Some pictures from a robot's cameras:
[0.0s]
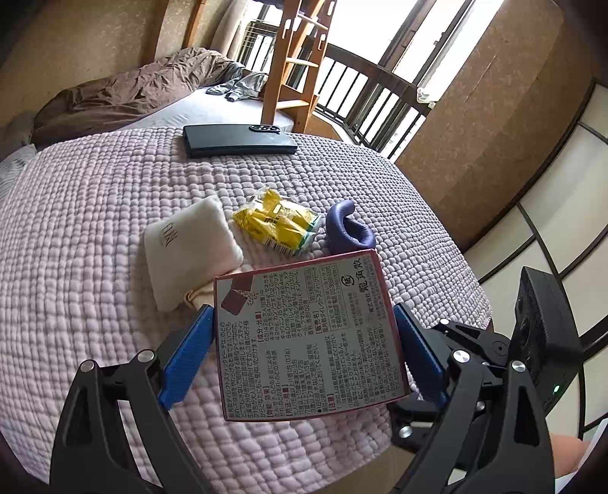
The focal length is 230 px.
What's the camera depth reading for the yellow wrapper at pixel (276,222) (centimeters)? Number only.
21.0
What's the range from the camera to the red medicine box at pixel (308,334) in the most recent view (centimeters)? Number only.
10.0
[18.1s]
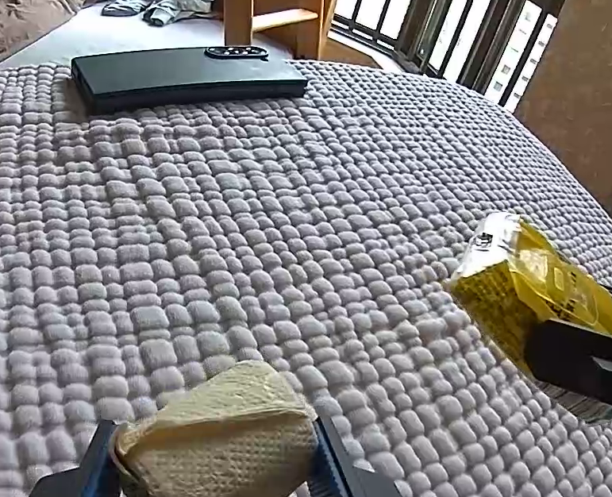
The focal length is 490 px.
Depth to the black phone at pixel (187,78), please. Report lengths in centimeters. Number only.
30.7
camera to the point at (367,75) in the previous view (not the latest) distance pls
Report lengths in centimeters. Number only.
152.8
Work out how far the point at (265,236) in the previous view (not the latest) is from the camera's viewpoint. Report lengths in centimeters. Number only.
20.3
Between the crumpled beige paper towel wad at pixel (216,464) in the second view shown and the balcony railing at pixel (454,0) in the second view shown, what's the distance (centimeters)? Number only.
201.6
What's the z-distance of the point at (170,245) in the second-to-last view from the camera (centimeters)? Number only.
14.3
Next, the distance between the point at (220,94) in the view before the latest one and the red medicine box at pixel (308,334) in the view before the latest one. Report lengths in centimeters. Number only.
176.5
